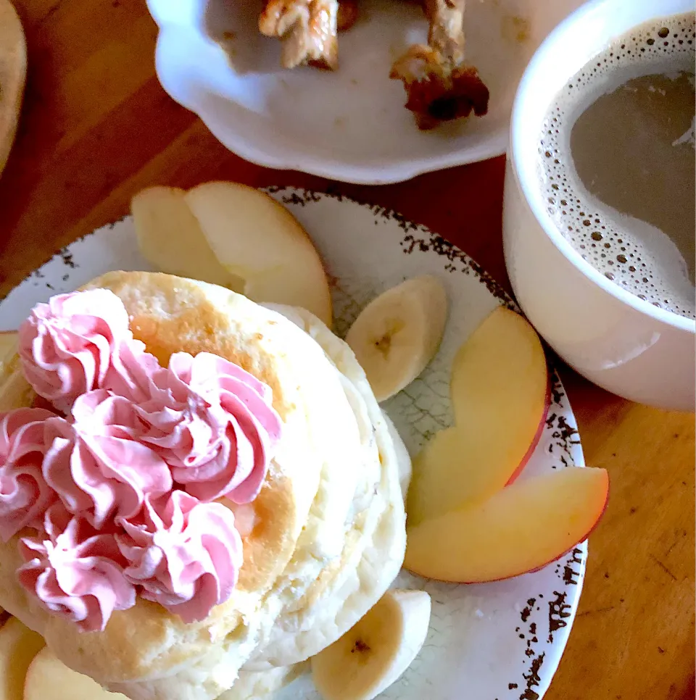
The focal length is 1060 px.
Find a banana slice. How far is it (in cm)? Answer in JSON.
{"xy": [399, 334], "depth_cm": 31.7}
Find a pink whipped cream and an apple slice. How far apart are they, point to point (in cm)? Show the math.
Pink whipped cream: pixel (211, 426), depth ≈ 23.8 cm
Apple slice: pixel (484, 417), depth ≈ 30.4 cm
Difference in the image plane ≈ 7.0 cm
Depth difference = 30.4 - 23.8 = 6.6 cm
Total distance = √(difference in the image plane² + depth difference²) = √(7.0² + 6.6²) = 9.6 cm
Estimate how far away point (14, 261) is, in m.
0.356
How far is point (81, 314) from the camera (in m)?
0.247
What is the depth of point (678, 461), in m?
0.314
